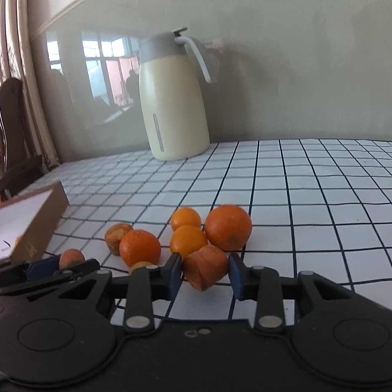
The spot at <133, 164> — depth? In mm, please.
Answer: 504 millimetres
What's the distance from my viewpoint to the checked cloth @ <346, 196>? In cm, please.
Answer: 24.0 centimetres
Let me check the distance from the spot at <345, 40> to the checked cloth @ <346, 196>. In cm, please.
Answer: 39.9 centimetres
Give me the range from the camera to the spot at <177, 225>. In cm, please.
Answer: 22.4 centimetres
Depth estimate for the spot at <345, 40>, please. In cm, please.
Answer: 33.4 centimetres
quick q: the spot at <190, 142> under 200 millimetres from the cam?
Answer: no
